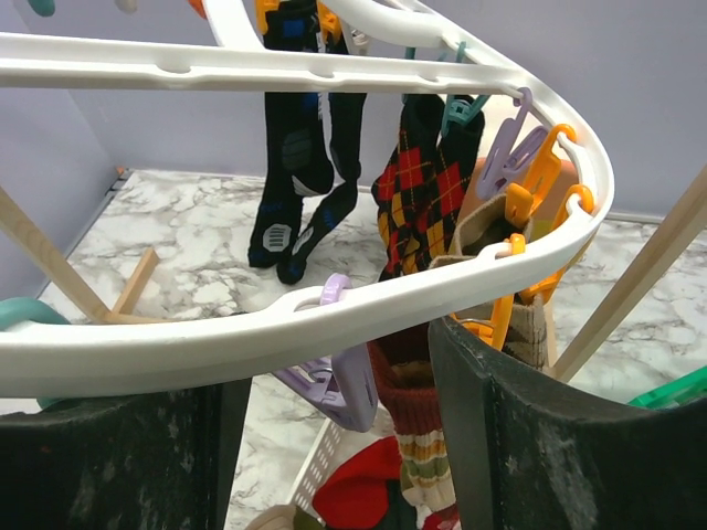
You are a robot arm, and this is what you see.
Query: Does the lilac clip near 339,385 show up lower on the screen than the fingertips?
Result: Yes.
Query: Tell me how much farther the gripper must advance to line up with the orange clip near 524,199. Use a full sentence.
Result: The gripper's remaining advance to be level with the orange clip near 524,199 is 10.2 cm.
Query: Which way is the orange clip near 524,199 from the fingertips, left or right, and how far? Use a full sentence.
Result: The left-right offset of the orange clip near 524,199 with respect to the end effector is 9.9 cm to the right.
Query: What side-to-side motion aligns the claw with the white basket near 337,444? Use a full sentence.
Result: For the fingers to line up with the white basket near 337,444, the hand should shift 1.6 cm to the left.
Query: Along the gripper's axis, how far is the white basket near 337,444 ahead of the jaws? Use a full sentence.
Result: The approach depth from the fingertips to the white basket near 337,444 is about 8.1 cm.
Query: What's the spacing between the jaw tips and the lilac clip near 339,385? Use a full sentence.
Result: The separation between the fingertips and the lilac clip near 339,385 measures 2.8 cm.
